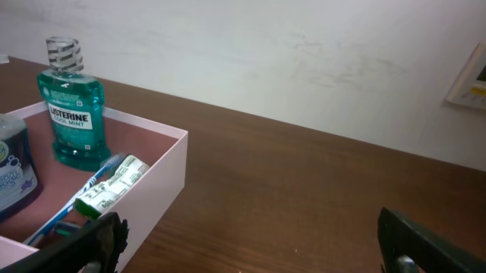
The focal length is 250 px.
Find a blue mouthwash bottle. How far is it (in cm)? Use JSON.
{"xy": [71, 90], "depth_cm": 28.9}
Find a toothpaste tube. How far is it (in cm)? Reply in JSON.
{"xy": [102, 196], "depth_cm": 26.8}
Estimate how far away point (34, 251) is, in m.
0.154
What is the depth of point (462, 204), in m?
0.448
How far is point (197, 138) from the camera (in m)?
0.481
